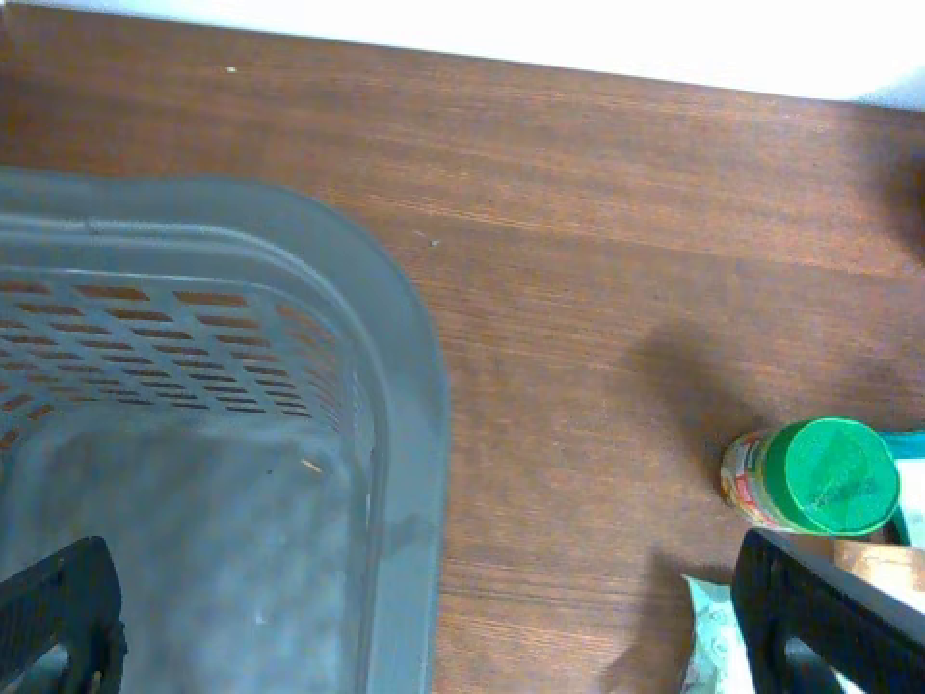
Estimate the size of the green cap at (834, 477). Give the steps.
Actual size ≈ 7.1 cm
Endpoints: (766, 477), (898, 477)
Size in the image = 898 − 766 = 132 px
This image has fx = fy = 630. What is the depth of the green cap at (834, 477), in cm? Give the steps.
Distance from the camera = focal length × actual size ÷ size in the image = 630 × 7.1 ÷ 132 = 33.9 cm
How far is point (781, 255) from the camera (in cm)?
47.8
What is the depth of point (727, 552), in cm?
42.4
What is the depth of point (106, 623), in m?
0.095
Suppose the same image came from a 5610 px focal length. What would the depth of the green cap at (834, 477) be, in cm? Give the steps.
Distance from the camera = focal length × actual size ÷ size in the image = 5610 × 7.1 ÷ 132 = 301.8 cm
